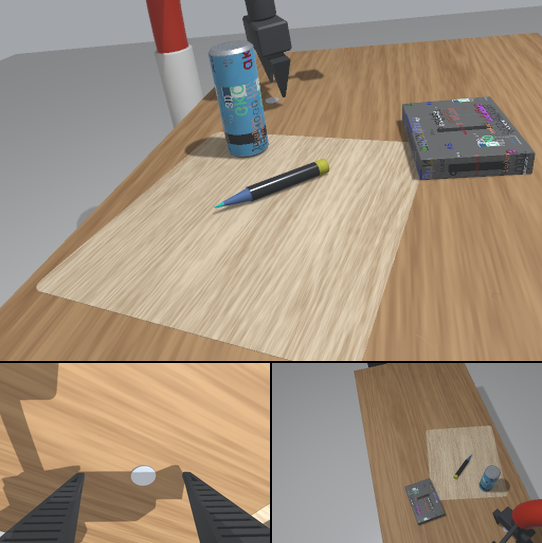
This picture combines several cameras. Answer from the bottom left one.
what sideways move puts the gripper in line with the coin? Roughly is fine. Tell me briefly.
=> Roughly 1 cm to the right.
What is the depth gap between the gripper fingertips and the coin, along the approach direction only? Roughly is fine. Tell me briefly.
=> Roughly 1 cm ahead of the tips.
